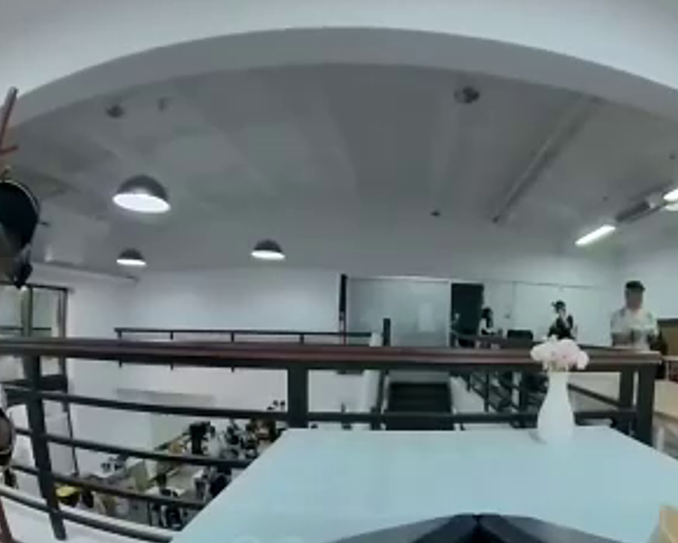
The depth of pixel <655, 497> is 14.3 inches.
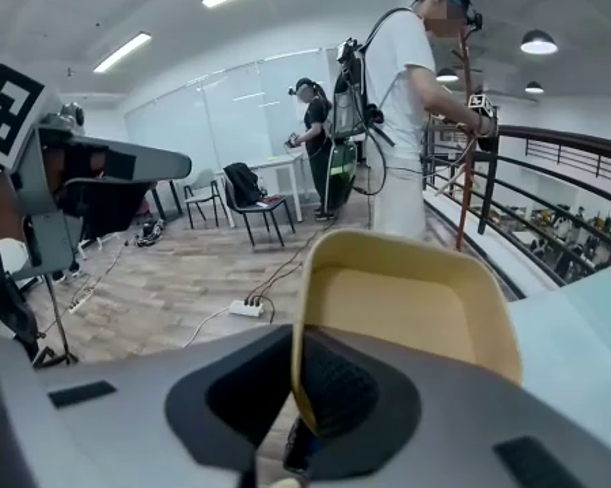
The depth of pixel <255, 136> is 120.2 inches.
